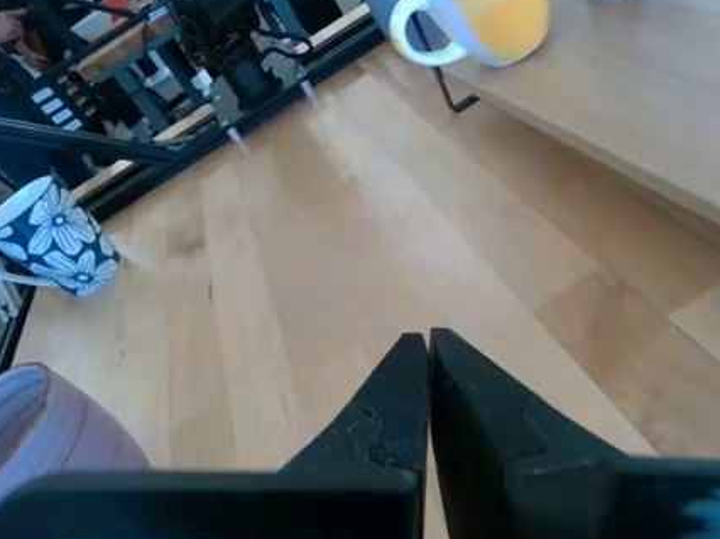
Quick check: fingertips to the handle at (x=414, y=4), along the approach axis, how far?
[a] 200 mm
[b] 325 mm
[c] 123 mm
=> b
From the wrist camera's point of view, how high or low is the handle at (x=414, y=4) relative to the gripper's aim?
[a] 92 mm up
[b] 92 mm down
=> a
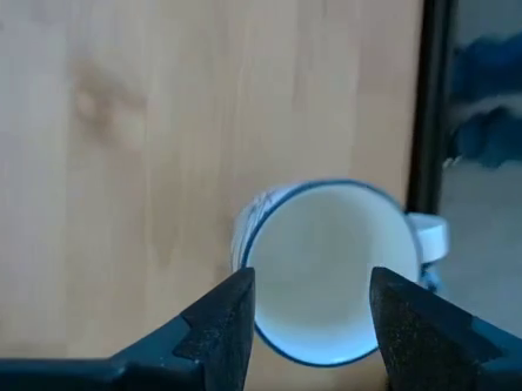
Quick check: fingertips to the white flowered mug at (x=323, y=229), along the approach axis, how far?
[a] 54 mm
[b] 116 mm
[c] 538 mm
[d] 250 mm
=> a
